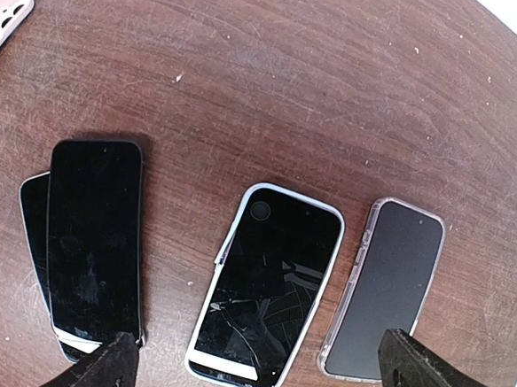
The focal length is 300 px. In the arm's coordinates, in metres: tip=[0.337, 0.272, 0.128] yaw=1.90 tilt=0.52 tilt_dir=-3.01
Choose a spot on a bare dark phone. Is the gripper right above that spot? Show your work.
Bare dark phone: pixel (95, 178)
Spot straight below the gripper: (239, 289)
Error right in the image ≈ -0.098 m
Error up in the image ≈ 0.077 m
Image right, in the arm's axes = (cos(yaw), sin(yaw)) = (cos(1.90), sin(1.90)) = (-0.323, 0.946)
Image up, in the arm's axes = (-sin(yaw), cos(yaw)) = (-0.946, -0.323)
Move = error right * image right + error up * image up = -0.098 * (-0.323, 0.946) + 0.077 * (-0.946, -0.323) = (-0.041, -0.118) m
Target = tip + move = (0.337, 0.272) + (-0.041, -0.118) = (0.296, 0.154) m
Length of the move = sqrt((-0.041)^2 + (-0.118)^2) = 0.125 m
Lined up (within 0.02 m)? 0.125 >= 0.02, so no
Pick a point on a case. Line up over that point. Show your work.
Case: pixel (373, 215)
Spot straight below the gripper: (239, 289)
Error right in the image ≈ 0.102 m
Error up in the image ≈ 0.049 m
Image right, in the arm's axes = (cos(yaw), sin(yaw)) = (cos(1.90), sin(1.90)) = (-0.323, 0.946)
Image up, in the arm's axes = (-sin(yaw), cos(yaw)) = (-0.946, -0.323)
Move = error right * image right + error up * image up = 0.102 * (-0.323, 0.946) + 0.049 * (-0.946, -0.323) = (-0.079, 0.081) m
Target = tip + move = (0.337, 0.272) + (-0.079, 0.081) = (0.258, 0.353) m
Length of the move = sqrt((-0.079)^2 + 0.081^2) = 0.113 m
Already lined up (within 0.02 m)? 0.113 >= 0.02, so no
